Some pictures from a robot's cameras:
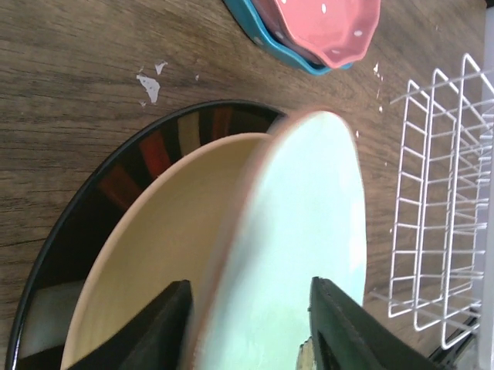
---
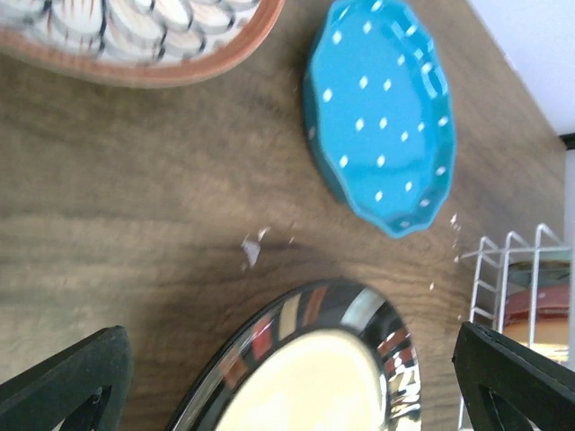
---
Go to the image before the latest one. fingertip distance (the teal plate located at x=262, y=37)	0.166 m.
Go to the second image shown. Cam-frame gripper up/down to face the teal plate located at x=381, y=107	Up.
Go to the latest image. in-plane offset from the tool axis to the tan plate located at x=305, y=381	0.008 m right and 0.109 m down.
